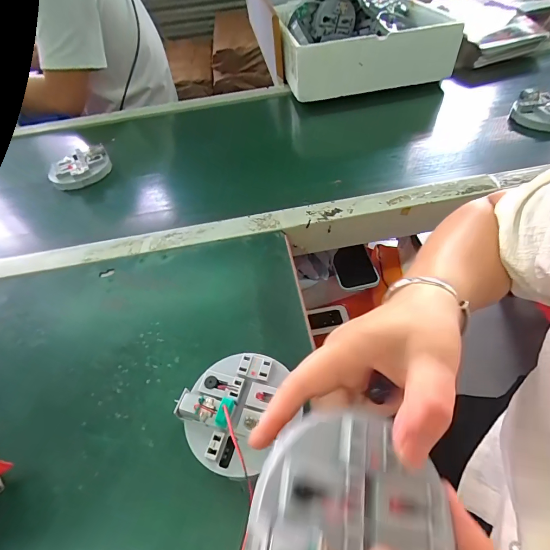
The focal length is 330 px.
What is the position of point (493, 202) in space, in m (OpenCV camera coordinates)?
(0.231, -0.077, 0.348)

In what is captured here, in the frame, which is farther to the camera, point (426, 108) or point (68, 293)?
point (426, 108)

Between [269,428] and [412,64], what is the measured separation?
84.1 centimetres

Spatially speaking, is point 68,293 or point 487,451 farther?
point 68,293

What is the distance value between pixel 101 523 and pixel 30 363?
191 millimetres

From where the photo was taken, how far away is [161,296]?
1.303 ft

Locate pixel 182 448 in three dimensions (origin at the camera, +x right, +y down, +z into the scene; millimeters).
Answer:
(-80, 150, 287)

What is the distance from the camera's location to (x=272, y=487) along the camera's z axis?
0.15 metres

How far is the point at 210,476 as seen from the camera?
0.885 feet

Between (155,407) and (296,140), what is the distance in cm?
72.0

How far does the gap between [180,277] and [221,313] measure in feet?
0.25

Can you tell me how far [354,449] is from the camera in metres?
0.16

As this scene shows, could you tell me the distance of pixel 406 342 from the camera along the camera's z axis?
18.8cm

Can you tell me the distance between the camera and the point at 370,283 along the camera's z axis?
602mm

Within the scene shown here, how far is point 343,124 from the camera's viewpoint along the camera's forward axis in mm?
758

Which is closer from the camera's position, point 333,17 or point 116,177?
point 333,17

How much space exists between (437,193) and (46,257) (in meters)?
0.56

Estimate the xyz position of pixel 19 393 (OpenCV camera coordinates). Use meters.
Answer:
(-0.260, 0.121, 0.338)

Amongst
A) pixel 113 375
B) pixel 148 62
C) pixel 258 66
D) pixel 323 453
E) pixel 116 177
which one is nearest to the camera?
pixel 323 453

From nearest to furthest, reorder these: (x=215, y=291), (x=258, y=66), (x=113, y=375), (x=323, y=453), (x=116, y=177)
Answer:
(x=323, y=453) → (x=113, y=375) → (x=215, y=291) → (x=116, y=177) → (x=258, y=66)

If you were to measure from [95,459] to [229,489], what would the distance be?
0.408 ft

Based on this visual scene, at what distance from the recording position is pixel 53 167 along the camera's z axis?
0.59 meters

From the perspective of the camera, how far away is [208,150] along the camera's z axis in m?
1.02
